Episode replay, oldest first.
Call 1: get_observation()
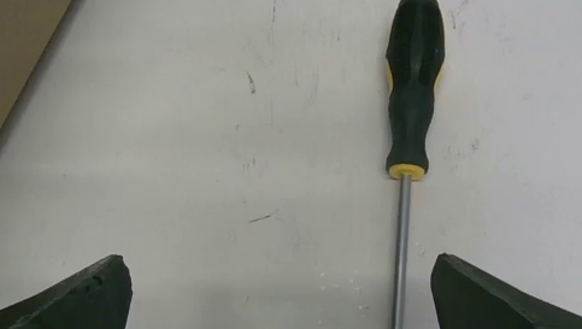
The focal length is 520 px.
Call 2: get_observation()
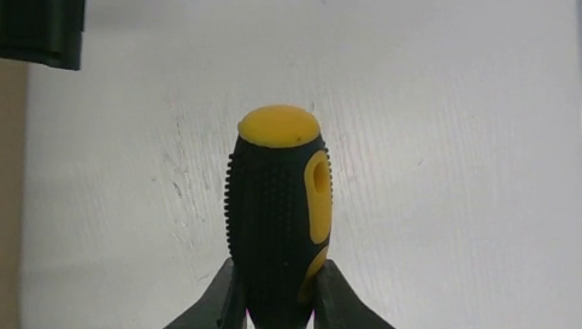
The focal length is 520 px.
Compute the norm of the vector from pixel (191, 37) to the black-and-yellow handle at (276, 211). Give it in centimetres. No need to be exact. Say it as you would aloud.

Twenty-six centimetres

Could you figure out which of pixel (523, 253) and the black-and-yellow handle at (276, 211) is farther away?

Pixel (523, 253)

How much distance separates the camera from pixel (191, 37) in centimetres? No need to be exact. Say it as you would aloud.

Thirty-five centimetres

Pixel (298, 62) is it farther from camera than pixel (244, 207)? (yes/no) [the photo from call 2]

Yes

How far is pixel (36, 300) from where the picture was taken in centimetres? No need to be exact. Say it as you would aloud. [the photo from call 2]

Thirty-eight centimetres

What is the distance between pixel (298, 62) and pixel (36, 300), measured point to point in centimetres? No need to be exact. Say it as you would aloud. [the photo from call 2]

Twenty-six centimetres

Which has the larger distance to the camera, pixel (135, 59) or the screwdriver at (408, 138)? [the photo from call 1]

Pixel (135, 59)

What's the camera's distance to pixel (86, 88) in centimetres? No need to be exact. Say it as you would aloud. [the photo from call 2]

Thirty-six centimetres

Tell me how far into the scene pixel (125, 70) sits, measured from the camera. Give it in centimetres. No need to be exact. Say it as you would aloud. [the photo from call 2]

Thirty-five centimetres

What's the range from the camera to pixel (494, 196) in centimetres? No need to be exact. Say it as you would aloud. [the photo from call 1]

Twenty-one centimetres

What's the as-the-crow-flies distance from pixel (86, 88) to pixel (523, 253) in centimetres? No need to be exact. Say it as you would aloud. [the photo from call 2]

Thirty-three centimetres

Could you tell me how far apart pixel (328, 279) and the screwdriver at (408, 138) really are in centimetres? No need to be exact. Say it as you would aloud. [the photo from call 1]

Seven centimetres

